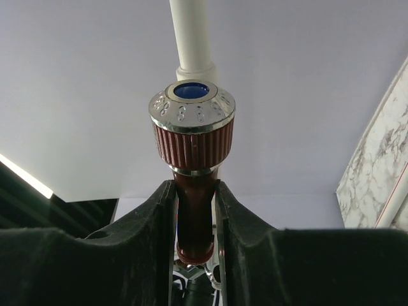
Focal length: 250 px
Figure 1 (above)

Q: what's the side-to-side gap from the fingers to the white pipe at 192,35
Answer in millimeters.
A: Left by 4 mm.
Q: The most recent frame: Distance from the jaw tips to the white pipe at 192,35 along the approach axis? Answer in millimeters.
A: Approx. 101 mm.
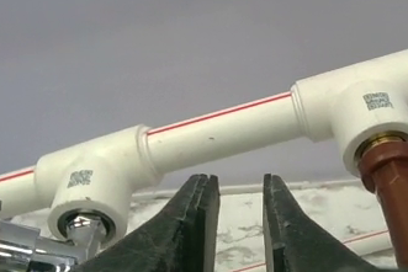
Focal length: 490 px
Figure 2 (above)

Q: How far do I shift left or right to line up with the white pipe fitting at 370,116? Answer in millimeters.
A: Right by 56 mm.
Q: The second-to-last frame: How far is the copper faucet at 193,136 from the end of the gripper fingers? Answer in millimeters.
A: Approx. 54 mm.
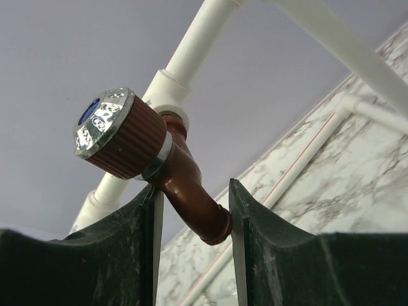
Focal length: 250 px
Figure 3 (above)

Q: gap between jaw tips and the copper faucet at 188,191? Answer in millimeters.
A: Approx. 31 mm.
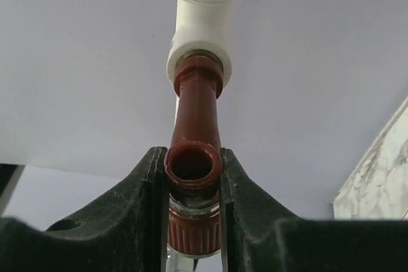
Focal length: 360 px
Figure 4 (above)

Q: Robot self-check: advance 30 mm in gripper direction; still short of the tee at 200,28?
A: Yes.
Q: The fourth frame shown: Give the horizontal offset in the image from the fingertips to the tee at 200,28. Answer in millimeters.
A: Right by 2 mm.
